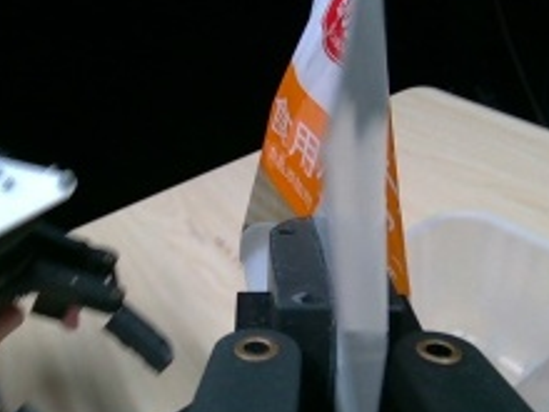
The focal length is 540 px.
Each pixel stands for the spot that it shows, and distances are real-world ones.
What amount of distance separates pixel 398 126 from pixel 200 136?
41.5cm

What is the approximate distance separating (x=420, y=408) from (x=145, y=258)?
1.360ft

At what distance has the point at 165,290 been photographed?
419mm

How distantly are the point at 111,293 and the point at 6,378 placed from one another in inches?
6.15

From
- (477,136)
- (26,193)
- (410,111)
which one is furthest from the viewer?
(410,111)

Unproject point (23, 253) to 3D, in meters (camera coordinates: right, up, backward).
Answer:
(-0.125, -0.024, -0.266)

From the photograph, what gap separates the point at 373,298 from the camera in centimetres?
7.1

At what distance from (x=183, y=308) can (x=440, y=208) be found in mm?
227

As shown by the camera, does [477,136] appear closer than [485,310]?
No

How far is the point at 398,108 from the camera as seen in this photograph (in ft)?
2.02

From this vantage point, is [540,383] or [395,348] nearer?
[395,348]

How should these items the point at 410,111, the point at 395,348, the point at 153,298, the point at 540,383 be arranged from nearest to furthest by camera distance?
the point at 395,348
the point at 540,383
the point at 153,298
the point at 410,111

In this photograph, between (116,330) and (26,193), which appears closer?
(26,193)

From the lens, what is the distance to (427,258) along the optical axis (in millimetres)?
316

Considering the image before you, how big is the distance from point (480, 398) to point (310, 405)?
0.083 feet

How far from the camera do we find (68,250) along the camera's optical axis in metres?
0.28

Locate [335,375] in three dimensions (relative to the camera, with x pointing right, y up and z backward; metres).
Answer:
(0.008, -0.024, -0.075)

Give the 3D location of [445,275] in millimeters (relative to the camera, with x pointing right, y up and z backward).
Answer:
(102, -42, -324)

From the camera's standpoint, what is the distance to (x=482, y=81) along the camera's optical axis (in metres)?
1.50

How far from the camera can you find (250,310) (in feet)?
0.31

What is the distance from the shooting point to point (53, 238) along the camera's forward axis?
0.907 feet

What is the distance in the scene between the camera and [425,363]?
0.07 meters

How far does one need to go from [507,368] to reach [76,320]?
0.811 ft
